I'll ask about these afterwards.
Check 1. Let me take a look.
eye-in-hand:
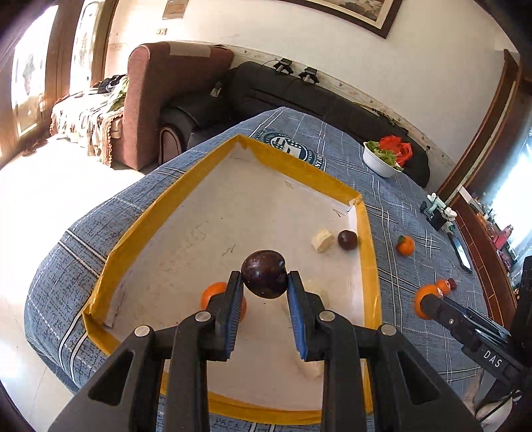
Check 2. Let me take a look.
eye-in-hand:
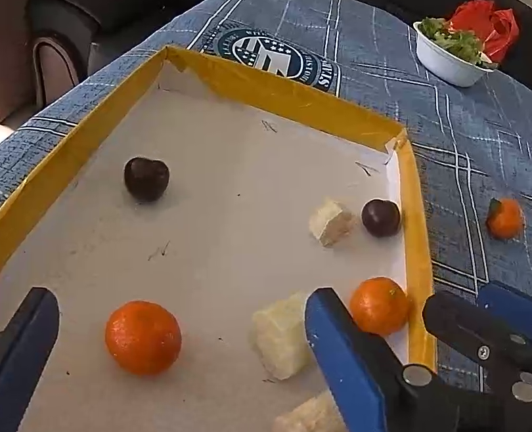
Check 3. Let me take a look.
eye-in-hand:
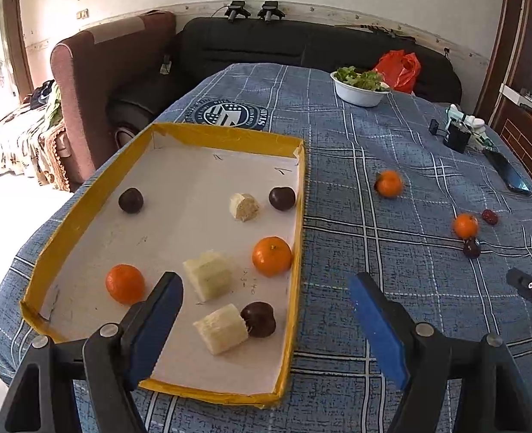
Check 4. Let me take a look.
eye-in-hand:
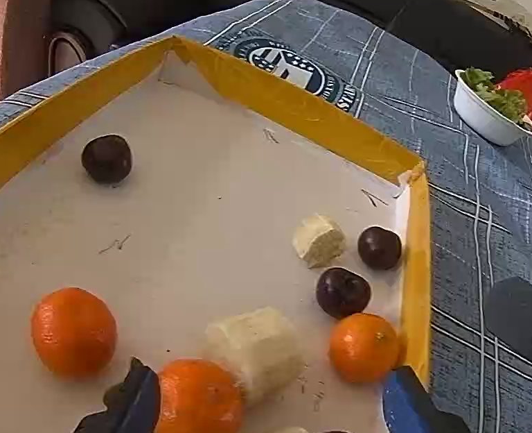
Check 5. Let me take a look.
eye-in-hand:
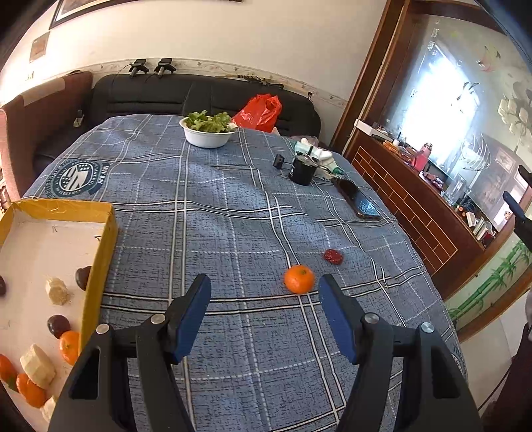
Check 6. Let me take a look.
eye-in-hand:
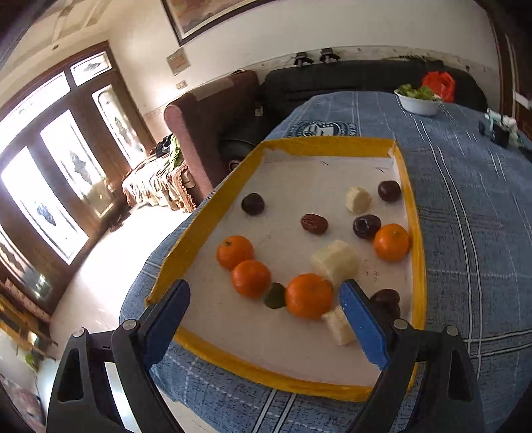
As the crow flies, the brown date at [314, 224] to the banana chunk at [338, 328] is 114 mm.
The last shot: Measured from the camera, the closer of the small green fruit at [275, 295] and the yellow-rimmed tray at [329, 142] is the small green fruit.
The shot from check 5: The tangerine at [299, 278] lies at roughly 236 mm from the camera.
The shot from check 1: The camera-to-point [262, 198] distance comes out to 276 mm.
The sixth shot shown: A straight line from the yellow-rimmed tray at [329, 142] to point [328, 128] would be 138 mm long.
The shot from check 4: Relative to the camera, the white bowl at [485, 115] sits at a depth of 527 mm.
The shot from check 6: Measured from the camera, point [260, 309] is 171 mm away.
